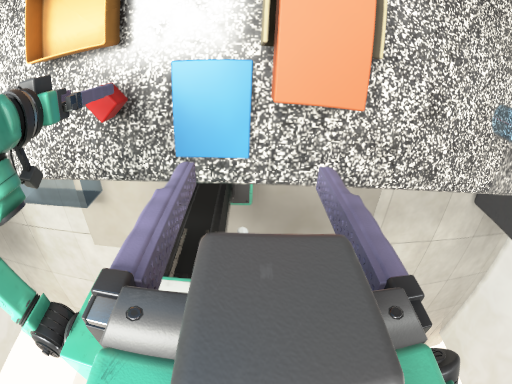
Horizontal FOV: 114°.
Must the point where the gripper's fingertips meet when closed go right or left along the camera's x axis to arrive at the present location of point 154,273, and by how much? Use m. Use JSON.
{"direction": "left", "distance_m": 0.039}

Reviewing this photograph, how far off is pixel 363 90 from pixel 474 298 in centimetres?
367.4

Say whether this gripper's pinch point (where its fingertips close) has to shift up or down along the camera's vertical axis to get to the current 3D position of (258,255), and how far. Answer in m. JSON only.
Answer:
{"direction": "down", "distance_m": 0.022}

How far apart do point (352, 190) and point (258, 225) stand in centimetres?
64.6

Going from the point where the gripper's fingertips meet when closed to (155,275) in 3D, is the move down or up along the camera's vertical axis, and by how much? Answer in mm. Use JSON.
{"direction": "down", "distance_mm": 43}

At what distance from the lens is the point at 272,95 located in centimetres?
35.9

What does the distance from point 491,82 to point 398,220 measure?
4.845ft

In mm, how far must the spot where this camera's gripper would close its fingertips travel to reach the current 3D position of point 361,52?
275

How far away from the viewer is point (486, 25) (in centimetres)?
31.7

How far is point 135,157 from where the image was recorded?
474mm

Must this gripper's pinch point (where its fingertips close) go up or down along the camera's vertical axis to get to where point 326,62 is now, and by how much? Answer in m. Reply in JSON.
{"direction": "up", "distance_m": 0.168}

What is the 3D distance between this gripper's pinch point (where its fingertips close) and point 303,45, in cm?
23.9

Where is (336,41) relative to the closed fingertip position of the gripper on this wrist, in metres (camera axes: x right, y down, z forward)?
(0.110, -0.196, 0.131)

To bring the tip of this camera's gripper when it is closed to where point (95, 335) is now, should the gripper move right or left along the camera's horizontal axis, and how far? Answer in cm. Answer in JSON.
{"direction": "left", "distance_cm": 5.0}

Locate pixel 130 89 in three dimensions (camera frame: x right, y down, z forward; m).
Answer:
(-0.230, -0.188, 0.407)

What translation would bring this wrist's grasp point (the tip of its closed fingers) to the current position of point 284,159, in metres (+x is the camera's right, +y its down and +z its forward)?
(0.053, -0.051, 0.315)

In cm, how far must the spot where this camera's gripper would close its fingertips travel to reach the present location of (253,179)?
33.5

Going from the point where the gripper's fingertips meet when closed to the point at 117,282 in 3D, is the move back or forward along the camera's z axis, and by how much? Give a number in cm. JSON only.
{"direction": "back", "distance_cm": 9.9}

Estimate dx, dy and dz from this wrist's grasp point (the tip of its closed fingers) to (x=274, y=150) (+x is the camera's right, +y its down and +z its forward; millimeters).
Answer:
(34, -66, 306)

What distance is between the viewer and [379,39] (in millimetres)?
301
